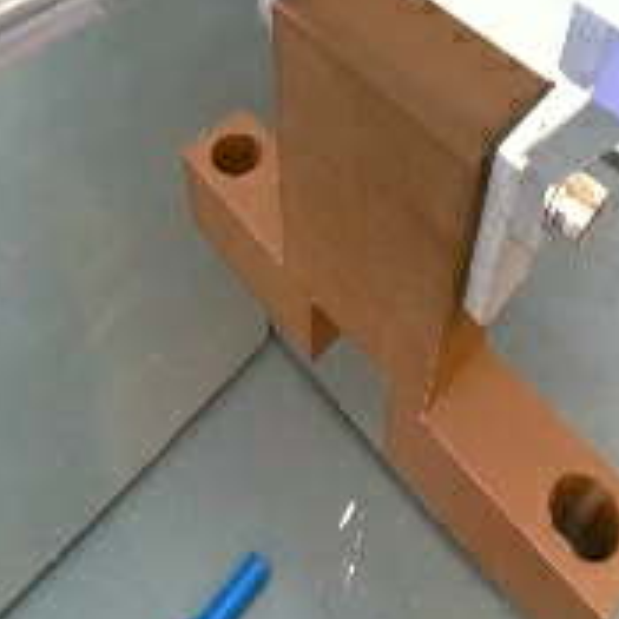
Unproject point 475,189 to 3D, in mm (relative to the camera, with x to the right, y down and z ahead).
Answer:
(35, -19, 113)

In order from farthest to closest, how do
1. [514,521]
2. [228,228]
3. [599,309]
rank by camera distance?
1. [599,309]
2. [228,228]
3. [514,521]

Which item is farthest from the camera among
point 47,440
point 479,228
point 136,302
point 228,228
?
point 136,302

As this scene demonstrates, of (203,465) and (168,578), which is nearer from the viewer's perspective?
(168,578)

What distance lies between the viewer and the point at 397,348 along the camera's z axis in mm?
159

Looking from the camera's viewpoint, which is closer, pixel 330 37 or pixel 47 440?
pixel 330 37

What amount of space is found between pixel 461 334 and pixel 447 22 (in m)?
0.06

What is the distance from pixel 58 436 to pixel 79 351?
0.137 ft

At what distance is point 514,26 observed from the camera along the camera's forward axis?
427 millimetres

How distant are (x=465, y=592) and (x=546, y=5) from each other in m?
0.33

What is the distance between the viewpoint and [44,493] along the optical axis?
36.0cm

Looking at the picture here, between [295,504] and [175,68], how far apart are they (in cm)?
24.2

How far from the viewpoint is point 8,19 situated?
2.255 ft

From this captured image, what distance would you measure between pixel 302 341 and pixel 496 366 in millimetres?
73

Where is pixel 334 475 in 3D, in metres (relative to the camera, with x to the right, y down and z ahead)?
(0.018, 0.087, 0.390)

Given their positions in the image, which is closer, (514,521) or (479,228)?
(479,228)

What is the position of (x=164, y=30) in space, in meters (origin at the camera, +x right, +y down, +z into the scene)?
(-0.100, -0.146, 0.391)

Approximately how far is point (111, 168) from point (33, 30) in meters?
0.45

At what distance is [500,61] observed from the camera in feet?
0.41

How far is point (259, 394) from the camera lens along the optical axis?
16.67 inches

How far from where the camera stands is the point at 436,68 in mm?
125

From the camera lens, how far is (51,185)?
35.8 cm

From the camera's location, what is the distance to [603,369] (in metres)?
0.31
